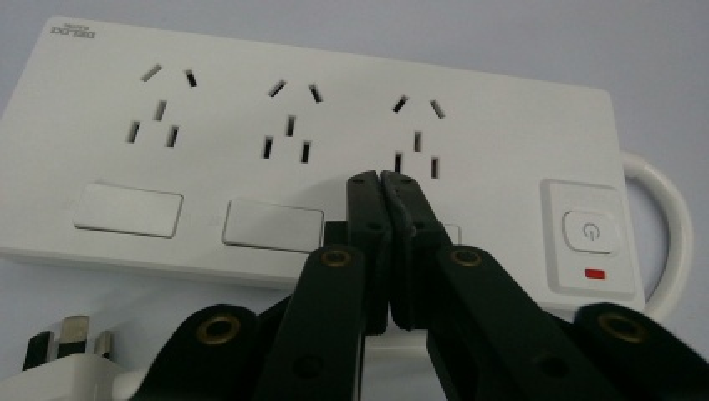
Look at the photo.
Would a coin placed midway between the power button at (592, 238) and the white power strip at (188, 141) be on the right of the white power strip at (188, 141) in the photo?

yes

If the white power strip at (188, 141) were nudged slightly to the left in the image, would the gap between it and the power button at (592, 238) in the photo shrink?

no

